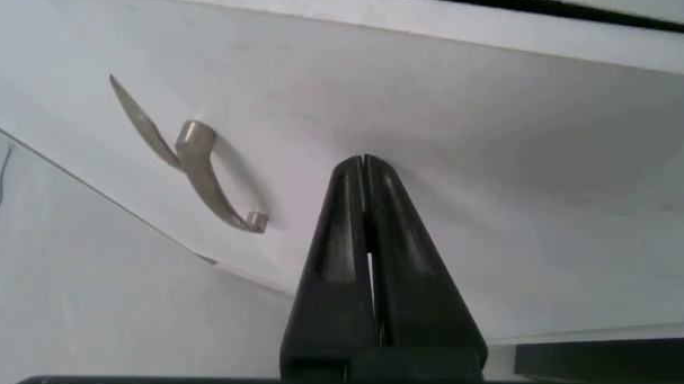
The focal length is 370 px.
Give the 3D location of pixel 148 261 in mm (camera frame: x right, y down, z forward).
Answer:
(-545, 196, 1024)

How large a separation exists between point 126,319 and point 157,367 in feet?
0.53

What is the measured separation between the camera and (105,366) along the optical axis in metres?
0.90

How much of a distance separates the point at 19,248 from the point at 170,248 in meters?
0.48

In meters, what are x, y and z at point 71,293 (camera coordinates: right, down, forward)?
(-0.746, 0.280, 0.999)

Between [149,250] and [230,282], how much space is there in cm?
27.1

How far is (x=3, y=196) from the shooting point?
117.0cm

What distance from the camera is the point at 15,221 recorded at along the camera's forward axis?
1123mm

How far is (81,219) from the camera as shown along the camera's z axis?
3.628 ft

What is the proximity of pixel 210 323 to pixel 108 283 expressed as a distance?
0.33 meters

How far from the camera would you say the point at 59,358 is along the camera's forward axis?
0.92 meters

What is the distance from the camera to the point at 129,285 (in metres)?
1.00

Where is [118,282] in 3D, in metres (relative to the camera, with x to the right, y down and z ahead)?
(-0.616, 0.249, 1.004)

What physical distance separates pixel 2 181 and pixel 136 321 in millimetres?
744

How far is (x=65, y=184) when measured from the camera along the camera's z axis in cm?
116.5

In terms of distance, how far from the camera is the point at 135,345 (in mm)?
923

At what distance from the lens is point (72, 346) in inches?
36.71

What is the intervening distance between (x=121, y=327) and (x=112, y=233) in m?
0.28
